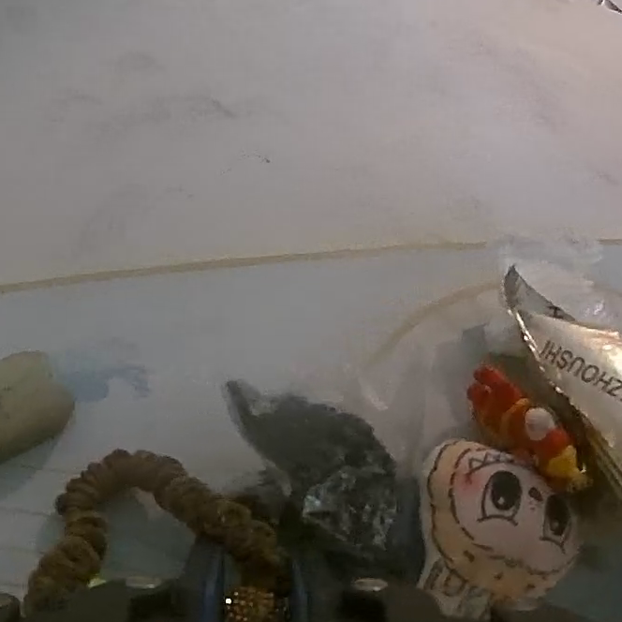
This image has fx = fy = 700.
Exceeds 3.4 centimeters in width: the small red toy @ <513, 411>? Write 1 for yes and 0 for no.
0
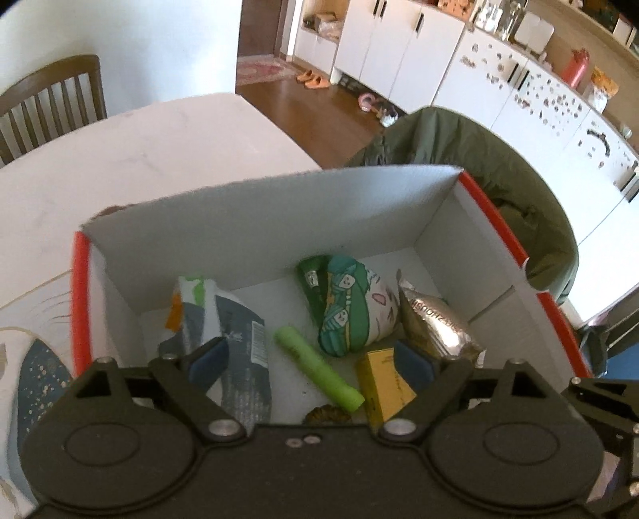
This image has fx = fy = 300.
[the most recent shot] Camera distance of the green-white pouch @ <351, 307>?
Around 20.8 centimeters.
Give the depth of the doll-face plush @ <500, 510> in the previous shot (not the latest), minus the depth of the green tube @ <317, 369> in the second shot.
-3.6 centimeters.
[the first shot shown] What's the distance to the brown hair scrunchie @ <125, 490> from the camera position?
Around 18.1 centimeters.
